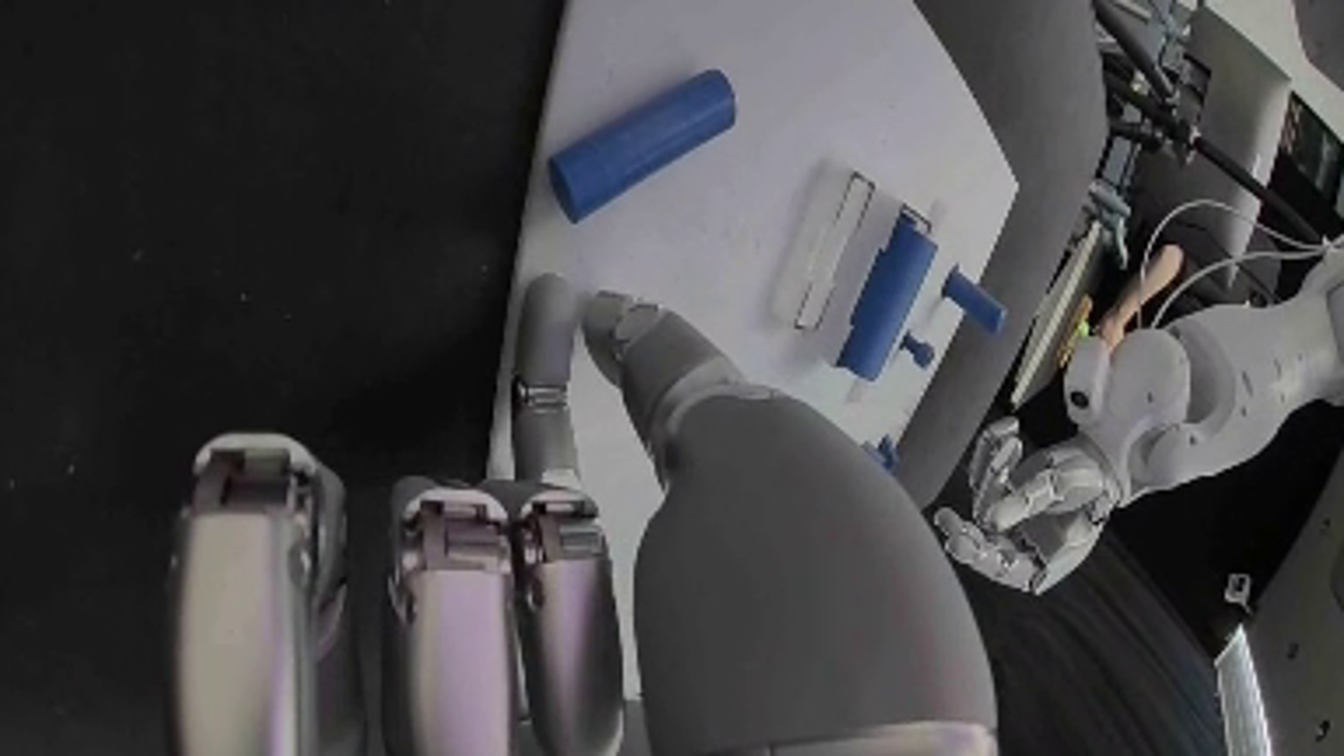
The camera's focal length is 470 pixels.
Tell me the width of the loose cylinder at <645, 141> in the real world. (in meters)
0.015 m

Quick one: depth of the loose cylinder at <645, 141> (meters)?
0.108 m

